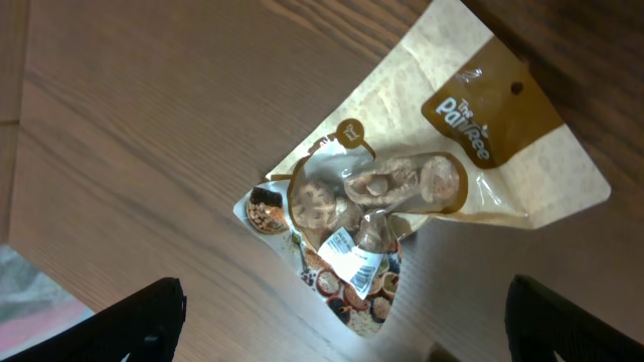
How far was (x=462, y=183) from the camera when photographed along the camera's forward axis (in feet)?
0.68

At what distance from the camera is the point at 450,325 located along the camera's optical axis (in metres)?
0.28

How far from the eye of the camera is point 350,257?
0.758 feet

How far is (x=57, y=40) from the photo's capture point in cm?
33.3

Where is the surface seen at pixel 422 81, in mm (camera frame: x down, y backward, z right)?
(-70, -231, 69)

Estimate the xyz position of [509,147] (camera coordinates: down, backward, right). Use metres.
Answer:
(-0.021, -0.203, 0.116)

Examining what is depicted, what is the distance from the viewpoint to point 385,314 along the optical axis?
234 mm

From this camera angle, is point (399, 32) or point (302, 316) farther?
point (302, 316)

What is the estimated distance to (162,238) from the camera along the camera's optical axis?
360 millimetres

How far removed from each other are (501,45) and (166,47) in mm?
272

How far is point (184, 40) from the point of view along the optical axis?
11.28 inches

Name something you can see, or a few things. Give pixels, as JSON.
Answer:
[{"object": "beige window packet", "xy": [403, 191]}]

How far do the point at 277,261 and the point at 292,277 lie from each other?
2.1 cm

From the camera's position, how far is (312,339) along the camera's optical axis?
332 millimetres

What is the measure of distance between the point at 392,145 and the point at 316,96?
7.3 cm

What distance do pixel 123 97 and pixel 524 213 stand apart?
1.191ft

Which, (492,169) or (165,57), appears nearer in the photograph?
(492,169)

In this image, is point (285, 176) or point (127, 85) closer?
point (285, 176)
